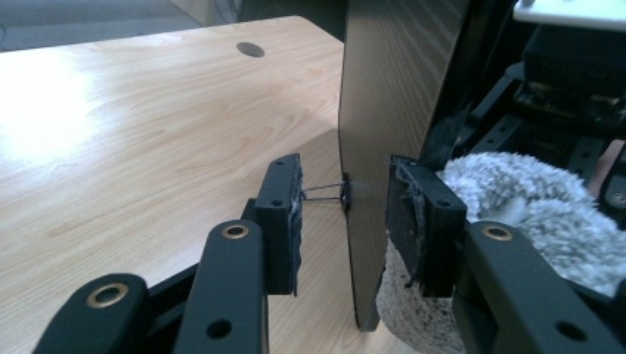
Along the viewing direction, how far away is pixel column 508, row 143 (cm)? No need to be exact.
17

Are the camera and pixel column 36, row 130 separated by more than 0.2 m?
yes

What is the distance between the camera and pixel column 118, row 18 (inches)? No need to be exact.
65

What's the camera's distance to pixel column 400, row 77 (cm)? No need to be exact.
16

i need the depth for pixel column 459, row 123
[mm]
95

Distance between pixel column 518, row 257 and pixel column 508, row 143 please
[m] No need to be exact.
0.13

